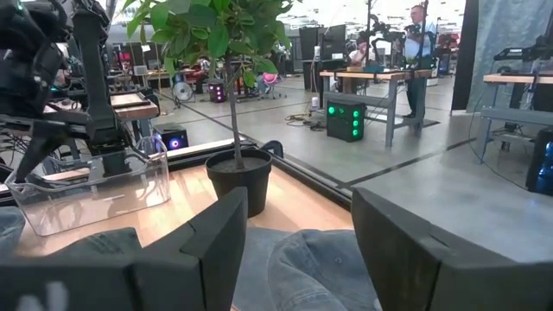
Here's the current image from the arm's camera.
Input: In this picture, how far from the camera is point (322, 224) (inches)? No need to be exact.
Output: The camera is 18 inches from point (322, 224).
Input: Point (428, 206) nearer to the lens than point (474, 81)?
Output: Yes
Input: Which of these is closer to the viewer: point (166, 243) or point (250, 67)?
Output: That's point (166, 243).
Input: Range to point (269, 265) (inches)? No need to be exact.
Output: The depth is 13 inches.
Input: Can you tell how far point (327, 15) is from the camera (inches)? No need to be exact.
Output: Roughly 169 inches.
